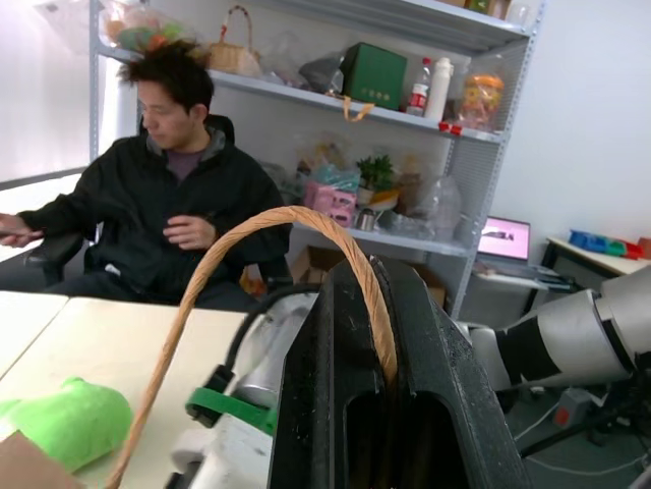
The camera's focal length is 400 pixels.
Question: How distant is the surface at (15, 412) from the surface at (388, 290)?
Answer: 39.8 cm

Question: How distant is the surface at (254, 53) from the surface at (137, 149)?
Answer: 53.0 cm

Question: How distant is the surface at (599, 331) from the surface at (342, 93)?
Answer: 129.3 cm

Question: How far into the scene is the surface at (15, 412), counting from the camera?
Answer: 33.2 cm

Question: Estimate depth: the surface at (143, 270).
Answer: 99.8 cm

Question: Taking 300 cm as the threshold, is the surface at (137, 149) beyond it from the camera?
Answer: No

